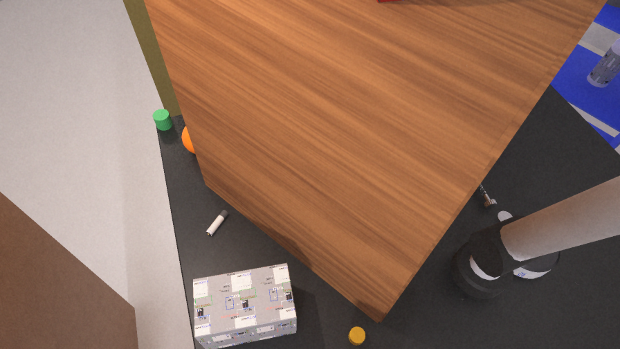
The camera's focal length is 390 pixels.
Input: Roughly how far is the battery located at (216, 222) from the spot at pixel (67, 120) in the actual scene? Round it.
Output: Best guess: 167 centimetres.
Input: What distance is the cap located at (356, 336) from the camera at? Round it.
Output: About 51 centimetres.
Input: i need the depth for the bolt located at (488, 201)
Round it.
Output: It's about 63 centimetres away.
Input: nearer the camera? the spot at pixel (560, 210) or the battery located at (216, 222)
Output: The spot at pixel (560, 210) is nearer the lens.
